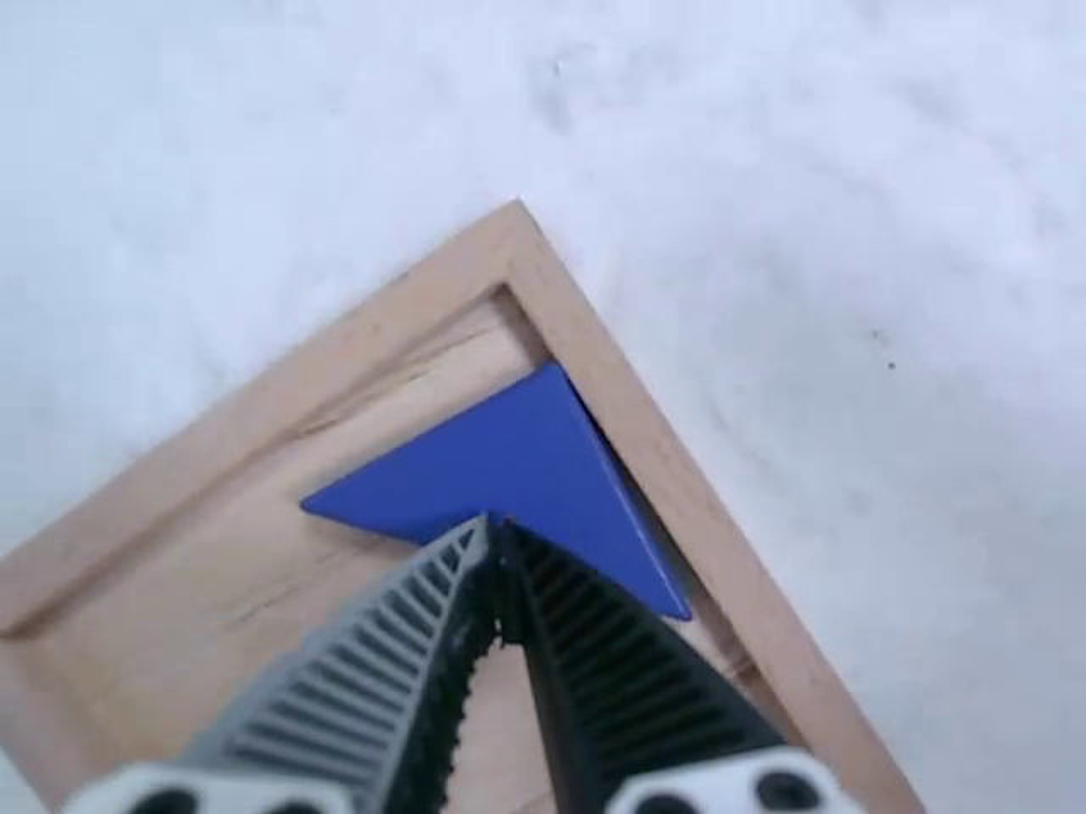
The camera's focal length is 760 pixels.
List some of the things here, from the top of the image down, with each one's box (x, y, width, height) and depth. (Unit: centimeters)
wooden tray: [0, 204, 921, 608], 13.0 cm
blue triangle block: [302, 363, 389, 256], 12.5 cm

